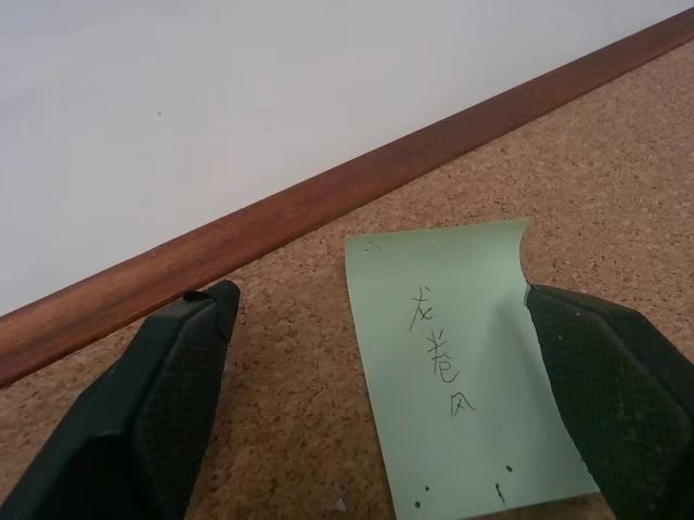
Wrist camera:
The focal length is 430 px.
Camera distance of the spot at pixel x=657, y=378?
6.1 cm
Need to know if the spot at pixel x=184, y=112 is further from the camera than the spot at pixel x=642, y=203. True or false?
true
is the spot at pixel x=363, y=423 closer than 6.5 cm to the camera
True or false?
false
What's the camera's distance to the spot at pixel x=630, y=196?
14.6 cm
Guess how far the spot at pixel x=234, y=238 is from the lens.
12.5 cm
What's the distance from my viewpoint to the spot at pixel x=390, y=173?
14.4 cm
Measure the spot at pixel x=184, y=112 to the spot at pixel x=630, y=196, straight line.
17.2 cm
